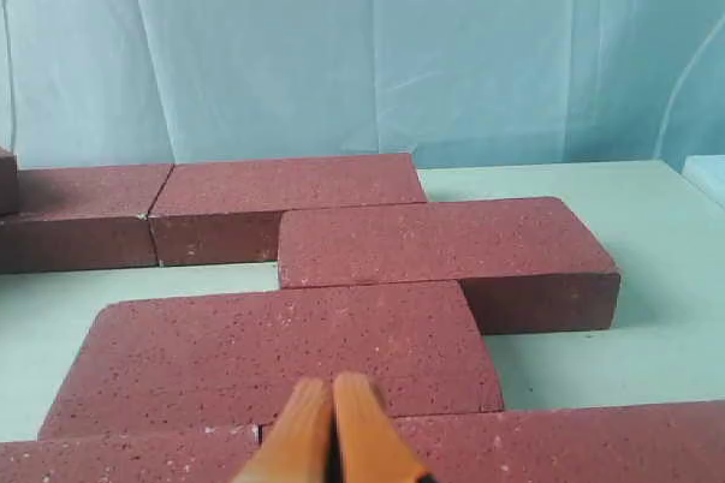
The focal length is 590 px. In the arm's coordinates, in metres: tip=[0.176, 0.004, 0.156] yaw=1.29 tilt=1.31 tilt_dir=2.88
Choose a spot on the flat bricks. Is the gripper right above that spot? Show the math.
Flat bricks: at (281, 349)
Going straight down, the gripper lands: below the image
Error right in the image ≈ -0.040 m
Error up in the image ≈ 0.176 m
Image right, in the arm's axes = (cos(yaw), sin(yaw)) = (cos(1.29), sin(1.29)) = (0.277, 0.961)
Image up, in the arm's axes = (-sin(yaw), cos(yaw)) = (-0.961, 0.277)
Move = error right × image right + error up × image up = -0.040 × (0.277, 0.961) + 0.176 × (-0.961, 0.277) = (-0.180, 0.010) m
New position = tip + move = (0.176, 0.004) + (-0.180, 0.010) = (-0.004, 0.014) m
Distance to move = √((-0.180)² + 0.010²) = 0.180 m
Lined up (within 0.02 m)? 0.180 ≥ 0.02, so no
